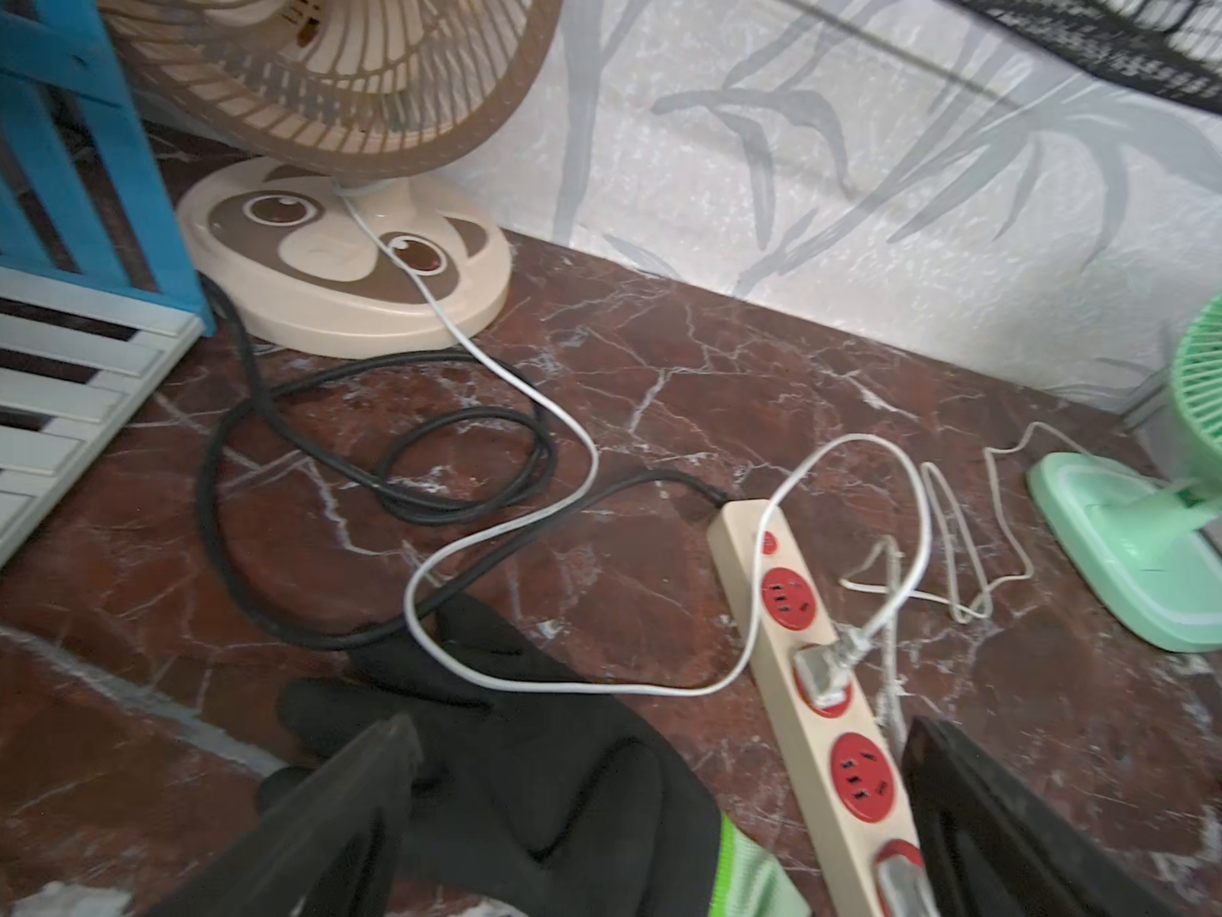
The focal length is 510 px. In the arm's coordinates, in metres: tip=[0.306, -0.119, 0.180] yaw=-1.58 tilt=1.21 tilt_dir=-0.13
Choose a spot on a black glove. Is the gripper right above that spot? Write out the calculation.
Black glove: at (567, 819)
Where the gripper would land: (535, 853)
Gap right in the image ≈ 0.012 m
Gap up in the image ≈ 0.012 m
Image right, in the arm's axes = (cos(yaw), sin(yaw)) = (cos(-1.58), sin(-1.58)) = (-0.009, -1.000)
Image up, in the arm's axes = (-sin(yaw), cos(yaw)) = (1.000, -0.009)
Move = gap right * image right + gap up * image up = 0.012 * (-0.009, -1.000) + 0.012 * (1.000, -0.009) = (0.012, -0.012) m
New position = tip + move = (0.306, -0.119) + (0.012, -0.012) = (0.318, -0.131) m
Length of the move = sqrt(0.012^2 + (-0.012)^2) = 0.017 m
Lined up (within 0.02 m)? 0.017 < 0.02, so yes
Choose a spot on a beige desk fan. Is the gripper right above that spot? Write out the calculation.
Beige desk fan: at (364, 90)
Where the gripper would land: (535, 853)
Gap right in the image ≈ -0.156 m
Gap up in the image ≈ 0.293 m
Image right, in the arm's axes = (cos(yaw), sin(yaw)) = (cos(-1.58), sin(-1.58)) = (-0.009, -1.000)
Image up, in the arm's axes = (-sin(yaw), cos(yaw)) = (1.000, -0.009)
Move = gap right * image right + gap up * image up = -0.156 * (-0.009, -1.000) + 0.293 * (1.000, -0.009) = (0.294, 0.153) m
New position = tip + move = (0.306, -0.119) + (0.294, 0.153) = (0.600, 0.034) m
Length of the move = sqrt(0.294^2 + 0.153^2) = 0.331 m
Lined up (within 0.02 m)? 0.331 >= 0.02, so no
